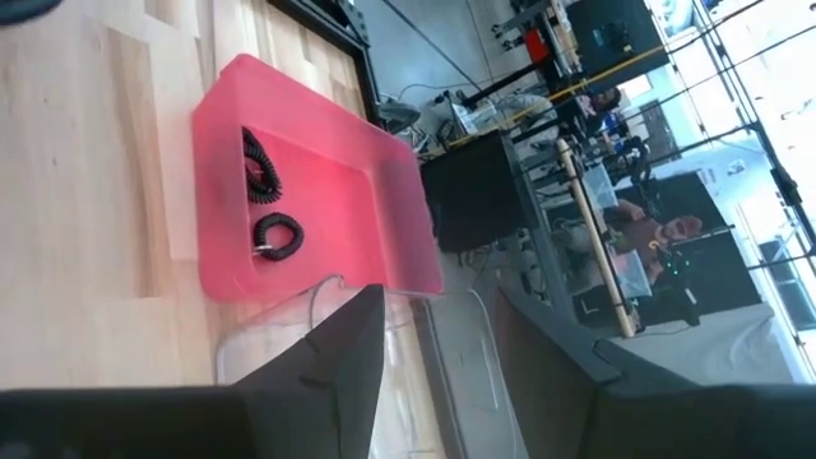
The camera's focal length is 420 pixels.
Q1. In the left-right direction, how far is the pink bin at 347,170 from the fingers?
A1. Left by 8.0 cm

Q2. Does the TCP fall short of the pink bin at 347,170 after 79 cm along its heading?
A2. No

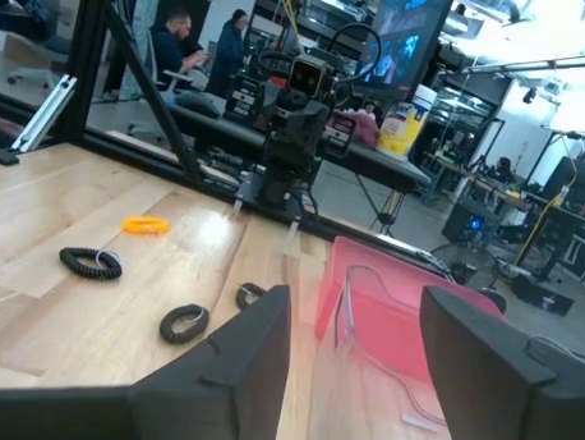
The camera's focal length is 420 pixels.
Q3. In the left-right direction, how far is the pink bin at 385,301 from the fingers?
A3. Right by 5.5 cm

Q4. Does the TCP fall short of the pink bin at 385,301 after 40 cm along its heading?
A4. No

